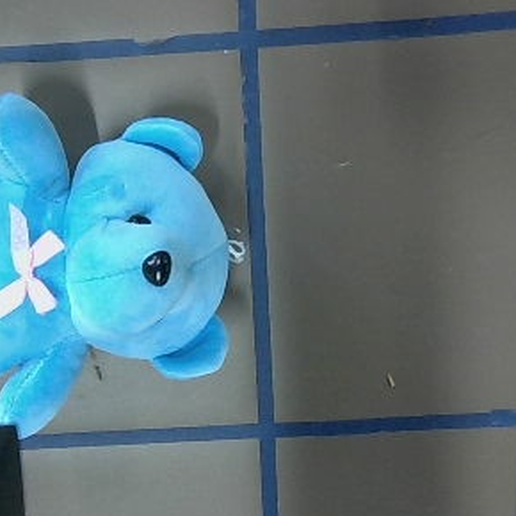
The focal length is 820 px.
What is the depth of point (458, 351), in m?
0.484
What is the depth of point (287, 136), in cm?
46.7
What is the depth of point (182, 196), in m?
0.421
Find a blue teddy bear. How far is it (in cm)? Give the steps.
Location: (31, 267)
Edge pixels: (5, 95), (53, 415)
Span in pixels = √((53 − 5)² + (415 − 95)²) = 324 px
Actual span ≈ 16.7 cm
Distance = focal length × actual span / span in pixels = 820 × 16.7 / 324 = 42.3 cm
